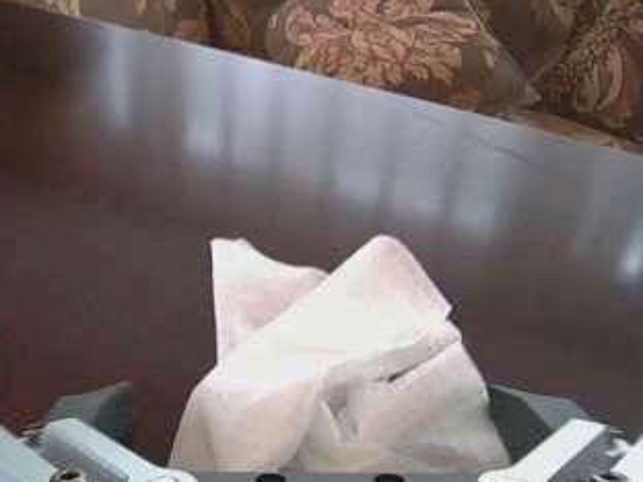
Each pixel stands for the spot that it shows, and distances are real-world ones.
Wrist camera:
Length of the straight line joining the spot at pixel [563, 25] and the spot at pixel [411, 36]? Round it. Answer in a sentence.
The spot at pixel [563, 25] and the spot at pixel [411, 36] sit about 28 centimetres from each other.

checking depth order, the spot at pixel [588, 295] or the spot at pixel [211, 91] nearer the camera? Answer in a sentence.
Checking the spot at pixel [588, 295] against the spot at pixel [211, 91], the one with less depth is the spot at pixel [588, 295].

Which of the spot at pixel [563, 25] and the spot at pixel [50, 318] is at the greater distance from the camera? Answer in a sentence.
In this photo, of the spot at pixel [563, 25] and the spot at pixel [50, 318], the more distant one is the spot at pixel [563, 25].

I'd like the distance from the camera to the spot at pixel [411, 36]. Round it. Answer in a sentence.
The spot at pixel [411, 36] appears at a camera distance of 121 centimetres.

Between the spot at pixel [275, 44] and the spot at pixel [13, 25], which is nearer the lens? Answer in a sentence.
Of the spot at pixel [13, 25] and the spot at pixel [275, 44], the camera is closer to the spot at pixel [13, 25].

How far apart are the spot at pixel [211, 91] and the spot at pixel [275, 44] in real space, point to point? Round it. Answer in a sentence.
The segment joining the spot at pixel [211, 91] and the spot at pixel [275, 44] has a length of 94 centimetres.

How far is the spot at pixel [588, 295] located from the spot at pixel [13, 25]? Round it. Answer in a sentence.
The distance of the spot at pixel [588, 295] from the spot at pixel [13, 25] is about 33 centimetres.

